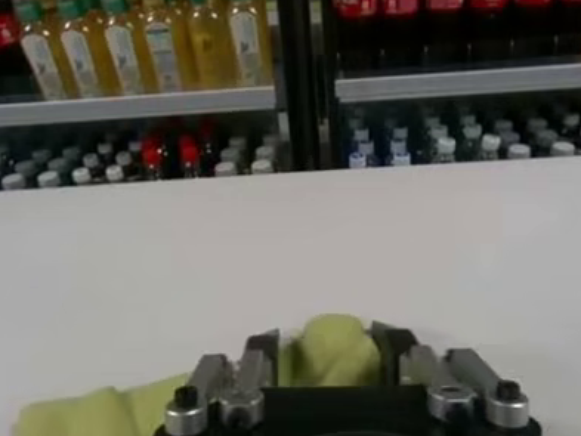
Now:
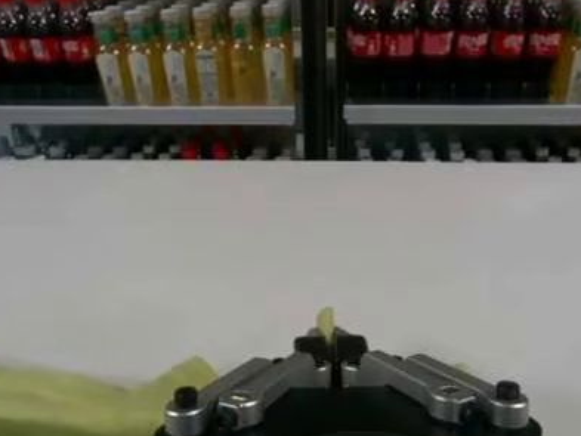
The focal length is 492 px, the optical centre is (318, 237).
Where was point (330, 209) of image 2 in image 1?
[347, 262]
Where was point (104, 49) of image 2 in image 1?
[29, 29]
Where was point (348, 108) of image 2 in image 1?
[339, 84]
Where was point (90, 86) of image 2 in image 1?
[19, 77]
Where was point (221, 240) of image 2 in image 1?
[164, 346]
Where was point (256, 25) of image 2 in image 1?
out of view
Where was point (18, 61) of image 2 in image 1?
out of view
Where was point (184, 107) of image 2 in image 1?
[139, 96]
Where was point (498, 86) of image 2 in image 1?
[524, 43]
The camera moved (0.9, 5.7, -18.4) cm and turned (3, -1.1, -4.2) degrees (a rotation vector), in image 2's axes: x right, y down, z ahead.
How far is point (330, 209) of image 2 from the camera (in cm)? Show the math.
In image 1: (347, 262)
Lens distortion: small
Corrected for the turn = (347, 262) rotated by (-3, 1.1, 4.2) degrees = (354, 290)
Parallax in y = 290 − 209 = 81 px
Pixels from centre = 290 − 237 = 53 px
Depth = (focal length × move down − pixels from centre × move ahead) / parallax = (492 × 5.7 − 53 × (-18.4)) / 81 = (2804.4 − (-975.2)) / 81 = 3779.6 / 81 = 46.7 cm
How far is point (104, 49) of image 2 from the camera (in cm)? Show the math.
In image 1: (29, 29)
Lens distortion: small
Corrected for the turn = (29, 29) rotated by (-3, 1.1, 4.2) degrees = (62, 41)
Parallax in x = 62 − 104 = -42 px
Pixels from centre = 62 − 318 = -256 px
Depth = (focal length × move right − pixels from centre × move ahead) / parallax = (492 × 0.9 − (-256) × (-18.4)) / (-42) = (442.8 − 4710.4) / (-42) = -4267.6 / (-42) = 101.6 cm
